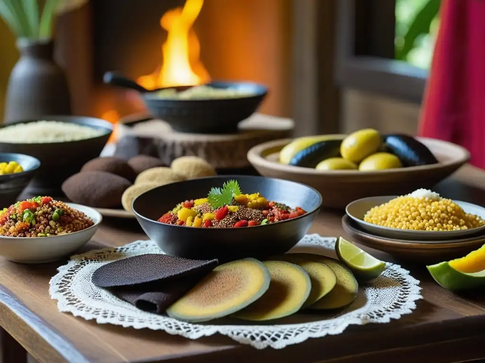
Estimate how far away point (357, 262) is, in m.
1.002
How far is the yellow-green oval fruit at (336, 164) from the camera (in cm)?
138.4
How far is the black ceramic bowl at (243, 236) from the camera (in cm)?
99.8
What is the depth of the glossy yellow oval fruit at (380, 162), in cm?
137.7
